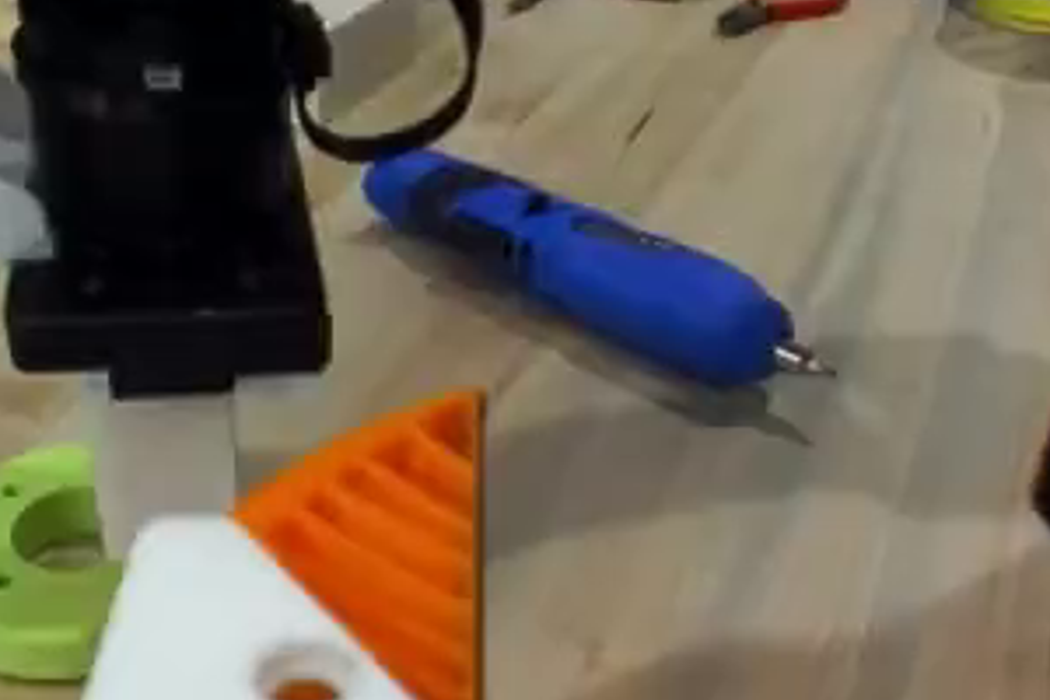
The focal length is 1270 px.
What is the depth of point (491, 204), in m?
0.533
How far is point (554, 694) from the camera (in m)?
0.361
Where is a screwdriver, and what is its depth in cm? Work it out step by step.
Location: (663, 299)
Opposite edges: (577, 321), (622, 223)
Apparent span = √((622 - 577)² + (321 - 223)²) = 108 px
Actual span ≈ 4.3 cm
Distance = focal length · actual span / apparent span = 1270 · 4.3 / 108 = 50.6 cm
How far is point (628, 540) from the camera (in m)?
0.416
